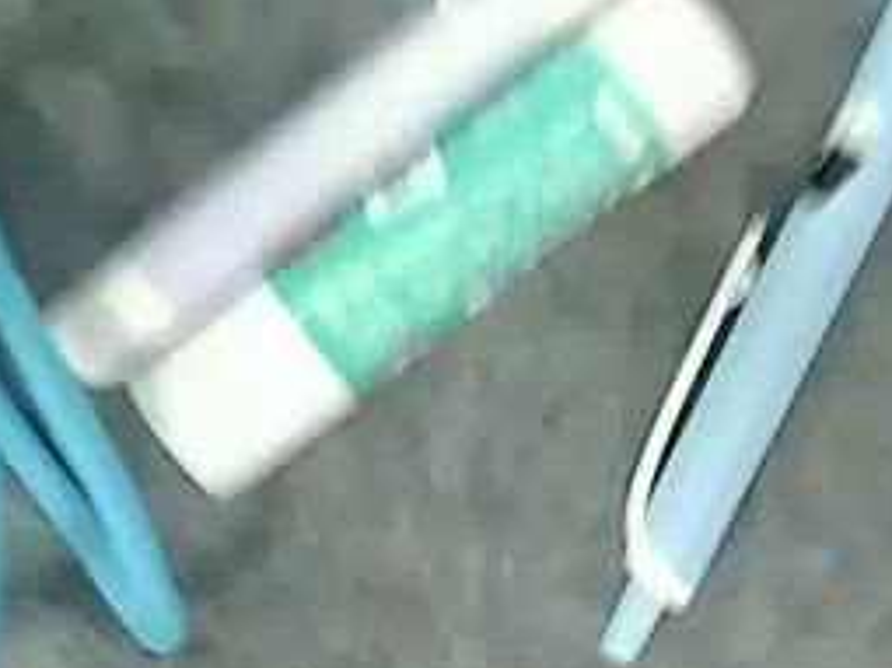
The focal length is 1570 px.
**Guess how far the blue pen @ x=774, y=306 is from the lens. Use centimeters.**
20.2

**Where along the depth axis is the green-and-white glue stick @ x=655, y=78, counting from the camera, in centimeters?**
18.9

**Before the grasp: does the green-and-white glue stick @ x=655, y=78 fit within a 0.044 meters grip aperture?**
Yep.

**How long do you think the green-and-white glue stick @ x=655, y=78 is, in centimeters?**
8.4

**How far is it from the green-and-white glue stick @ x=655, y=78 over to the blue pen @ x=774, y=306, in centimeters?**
3.3

